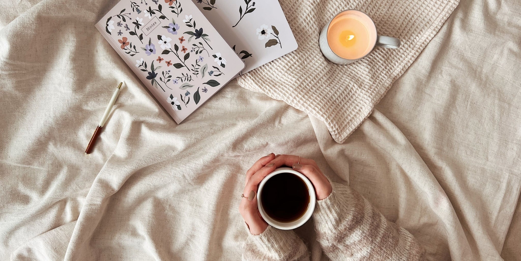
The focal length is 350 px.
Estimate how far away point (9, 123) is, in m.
0.526
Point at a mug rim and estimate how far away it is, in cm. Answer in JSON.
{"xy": [300, 219], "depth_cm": 47.5}
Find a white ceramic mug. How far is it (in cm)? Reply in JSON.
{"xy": [372, 40], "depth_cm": 52.4}
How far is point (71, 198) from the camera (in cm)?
54.0
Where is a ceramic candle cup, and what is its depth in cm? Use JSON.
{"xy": [352, 37], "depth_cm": 54.5}
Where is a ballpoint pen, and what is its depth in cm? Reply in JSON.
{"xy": [103, 119], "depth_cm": 54.1}
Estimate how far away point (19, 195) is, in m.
0.529
